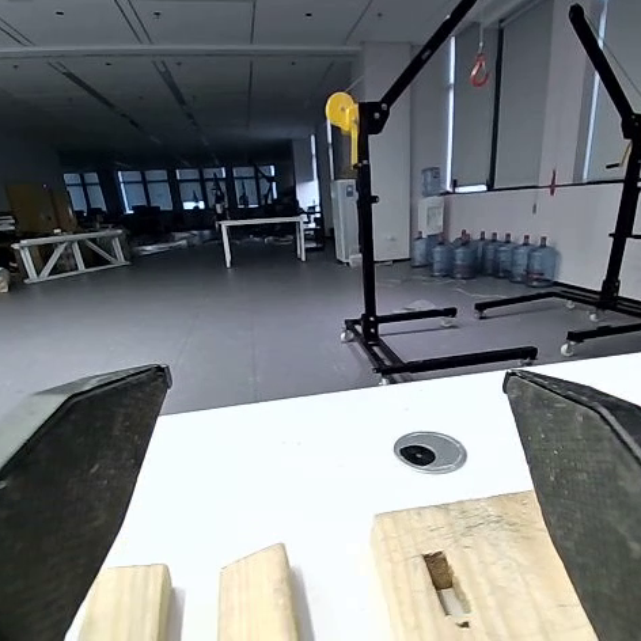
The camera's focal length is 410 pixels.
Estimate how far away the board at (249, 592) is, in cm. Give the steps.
Real size ≈ 3.7 cm
Opposite edges: (220, 592), (292, 592)
Size in the image = 292 - 220 = 72 px
Depth = focal length · real size / size in the image = 410 · 3.7 / 72 = 21.1 cm
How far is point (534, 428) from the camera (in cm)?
8.4
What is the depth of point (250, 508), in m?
0.294
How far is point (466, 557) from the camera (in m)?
0.214
